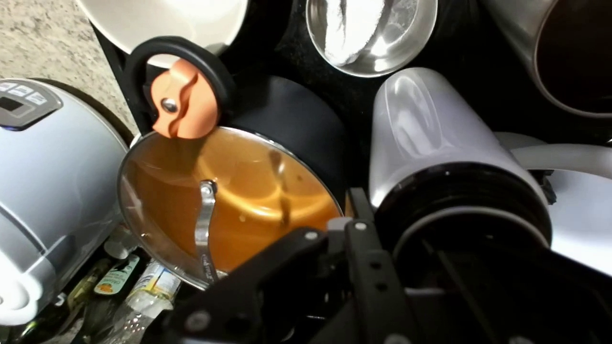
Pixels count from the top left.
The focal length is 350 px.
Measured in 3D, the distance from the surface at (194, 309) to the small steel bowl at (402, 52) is 0.304 m.
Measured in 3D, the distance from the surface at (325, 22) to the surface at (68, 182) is 0.367 m.
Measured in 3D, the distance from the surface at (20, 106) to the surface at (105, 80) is 0.104 m.
